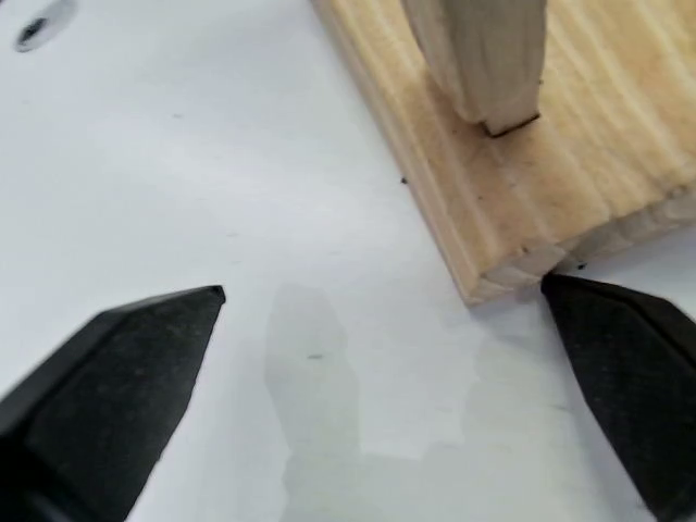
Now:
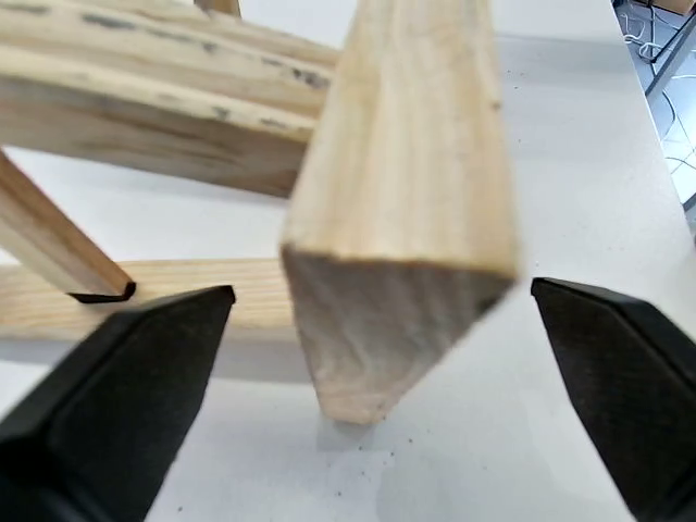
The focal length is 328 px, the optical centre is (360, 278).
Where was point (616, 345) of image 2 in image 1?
on the gripper
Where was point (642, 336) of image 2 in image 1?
on the gripper
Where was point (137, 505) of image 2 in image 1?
on the gripper
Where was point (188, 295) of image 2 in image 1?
on the gripper
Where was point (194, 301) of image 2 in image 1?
on the gripper
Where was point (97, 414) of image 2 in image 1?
on the gripper
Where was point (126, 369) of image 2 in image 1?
on the gripper
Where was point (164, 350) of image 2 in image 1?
on the gripper
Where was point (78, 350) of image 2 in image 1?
on the gripper
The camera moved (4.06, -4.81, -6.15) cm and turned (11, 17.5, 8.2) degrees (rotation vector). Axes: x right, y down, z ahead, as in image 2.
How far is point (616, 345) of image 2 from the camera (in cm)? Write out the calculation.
In image 1: it moves with the camera, so can't triangulate
Estimated depth ≈ 6.7 cm
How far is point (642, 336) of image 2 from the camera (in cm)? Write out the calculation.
In image 1: it moves with the camera, so can't triangulate
Estimated depth ≈ 6.2 cm
